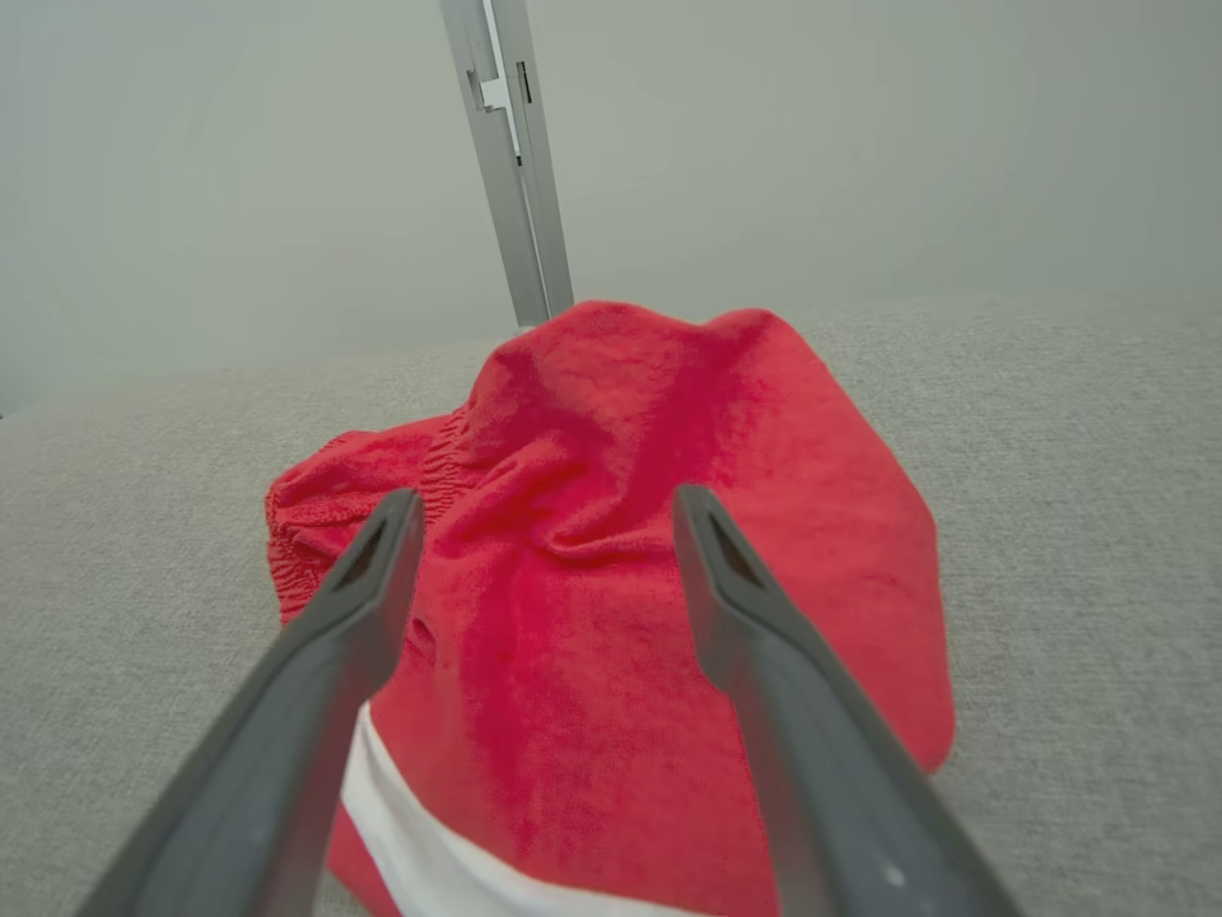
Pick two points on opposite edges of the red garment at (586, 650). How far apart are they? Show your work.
Real span ≈ 14.2 cm
Opposite edges: (407, 785), (874, 434)
Span in pixels = √((874 - 407)² + (785 - 434)²) = 584 px
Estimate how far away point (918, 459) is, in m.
0.230
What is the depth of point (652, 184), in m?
0.613
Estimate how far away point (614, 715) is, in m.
0.133
